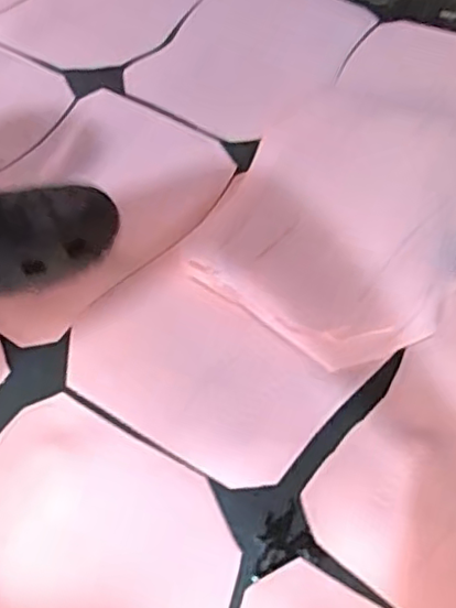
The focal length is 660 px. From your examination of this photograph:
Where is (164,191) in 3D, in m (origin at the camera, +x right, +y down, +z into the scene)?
(-0.057, -0.101, 0.585)

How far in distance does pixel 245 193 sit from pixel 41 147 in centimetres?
20.4

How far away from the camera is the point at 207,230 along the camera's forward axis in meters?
0.55

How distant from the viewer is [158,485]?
1.401 feet

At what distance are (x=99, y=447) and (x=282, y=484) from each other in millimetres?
121

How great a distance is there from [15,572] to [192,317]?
0.21 metres

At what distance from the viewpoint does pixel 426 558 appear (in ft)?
1.35

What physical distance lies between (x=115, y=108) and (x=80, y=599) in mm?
442

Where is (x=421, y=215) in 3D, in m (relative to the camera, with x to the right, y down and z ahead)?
(0.147, -0.069, 0.523)

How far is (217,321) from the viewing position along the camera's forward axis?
1.636 feet

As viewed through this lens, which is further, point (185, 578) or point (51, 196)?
point (51, 196)

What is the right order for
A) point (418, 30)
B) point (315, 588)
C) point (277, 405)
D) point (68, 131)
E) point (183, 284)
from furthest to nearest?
1. point (418, 30)
2. point (68, 131)
3. point (183, 284)
4. point (277, 405)
5. point (315, 588)

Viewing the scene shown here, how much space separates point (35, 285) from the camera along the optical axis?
469mm

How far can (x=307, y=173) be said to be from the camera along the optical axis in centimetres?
56.8

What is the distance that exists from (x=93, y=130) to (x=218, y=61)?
0.787 ft

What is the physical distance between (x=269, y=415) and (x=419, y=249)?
0.17m

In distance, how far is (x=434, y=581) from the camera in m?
0.41

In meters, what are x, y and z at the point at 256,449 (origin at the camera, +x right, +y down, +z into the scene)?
(0.017, 0.095, 0.439)

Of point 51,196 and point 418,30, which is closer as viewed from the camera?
point 51,196

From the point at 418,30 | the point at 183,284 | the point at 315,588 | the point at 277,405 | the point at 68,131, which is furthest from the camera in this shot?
the point at 418,30

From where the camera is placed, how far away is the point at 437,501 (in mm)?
430

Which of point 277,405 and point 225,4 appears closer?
point 277,405

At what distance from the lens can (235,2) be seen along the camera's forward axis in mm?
781
